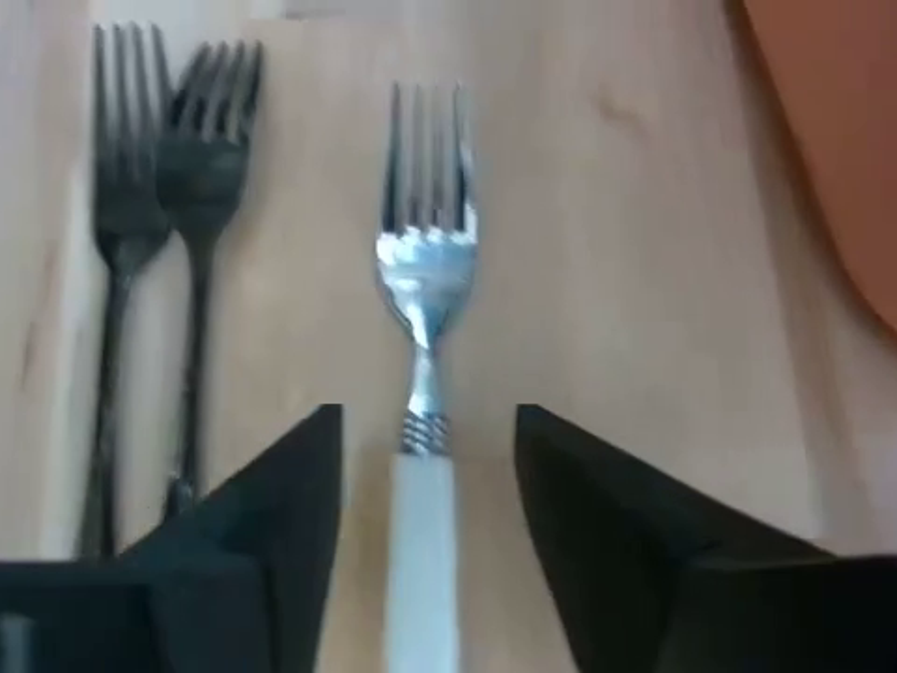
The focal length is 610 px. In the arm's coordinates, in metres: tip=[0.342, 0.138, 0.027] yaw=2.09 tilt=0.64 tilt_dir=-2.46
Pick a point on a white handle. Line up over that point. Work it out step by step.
White handle: at (423, 552)
Where the gripper would land: (444, 450)
Error right in the image ≈ -0.005 m
Error up in the image ≈ -0.021 m
Image right, in the arm's axes = (cos(yaw), sin(yaw)) = (cos(2.09), sin(2.09)) = (-0.496, 0.868)
Image up, in the arm's axes = (-sin(yaw), cos(yaw)) = (-0.868, -0.496)
Move = error right · image right + error up · image up = -0.005 · (-0.496, 0.868) + (-0.021) · (-0.868, -0.496) = (0.021, 0.006) m
Target = tip + move = (0.342, 0.138) + (0.021, 0.006) = (0.363, 0.144) m
Length of the move = √(0.021² + 0.006²) = 0.022 m
Lined up before the move (within 0.02 m)? 0.022 ≥ 0.02, so no
